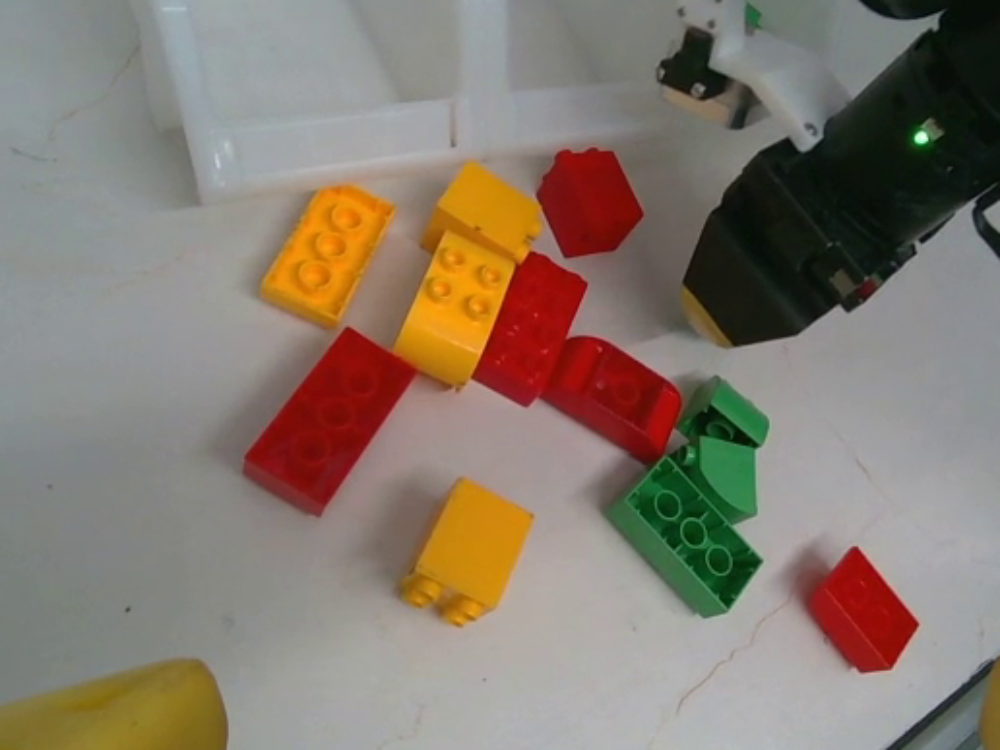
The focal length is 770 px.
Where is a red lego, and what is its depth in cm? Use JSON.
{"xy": [336, 413], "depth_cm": 27.3}
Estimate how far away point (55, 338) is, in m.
0.263
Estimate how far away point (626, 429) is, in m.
0.331
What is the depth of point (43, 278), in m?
0.268
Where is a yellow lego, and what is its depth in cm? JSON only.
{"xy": [473, 549], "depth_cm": 26.6}
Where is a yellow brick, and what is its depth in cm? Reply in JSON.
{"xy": [452, 318], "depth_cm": 28.9}
